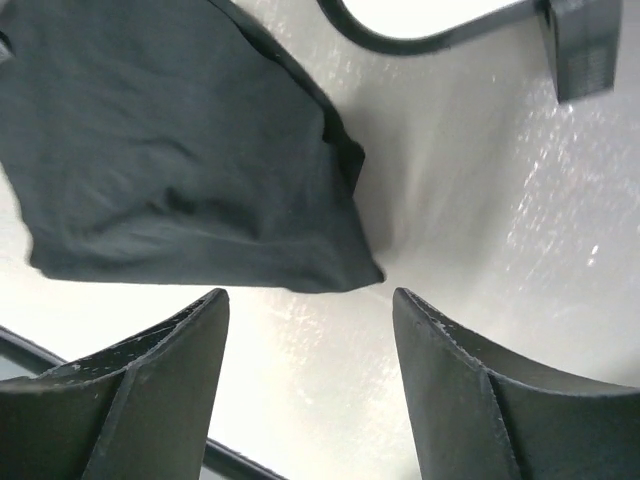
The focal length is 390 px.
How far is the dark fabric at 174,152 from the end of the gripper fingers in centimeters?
Roughly 9.9 centimetres
